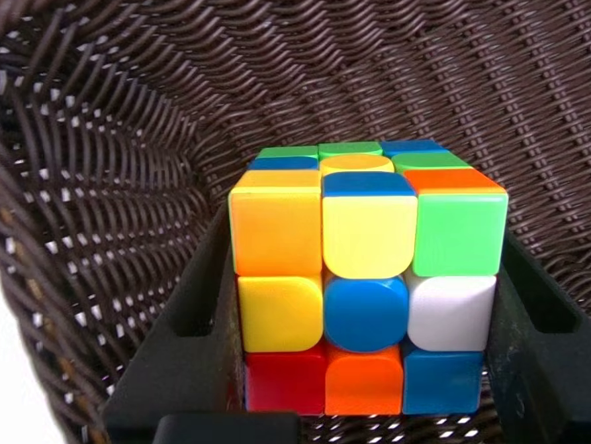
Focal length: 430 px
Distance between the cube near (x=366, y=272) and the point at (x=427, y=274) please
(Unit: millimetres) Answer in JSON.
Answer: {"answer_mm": 14}
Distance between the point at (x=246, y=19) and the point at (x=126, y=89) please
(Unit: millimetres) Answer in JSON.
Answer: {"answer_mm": 52}
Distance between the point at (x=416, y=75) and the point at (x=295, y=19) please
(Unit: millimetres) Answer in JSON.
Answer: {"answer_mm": 68}
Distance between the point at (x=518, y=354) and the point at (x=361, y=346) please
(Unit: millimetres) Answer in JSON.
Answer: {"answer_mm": 36}
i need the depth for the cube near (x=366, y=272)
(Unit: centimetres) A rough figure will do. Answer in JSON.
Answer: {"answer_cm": 10}
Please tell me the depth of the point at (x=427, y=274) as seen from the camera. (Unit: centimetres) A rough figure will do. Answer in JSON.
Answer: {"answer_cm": 10}
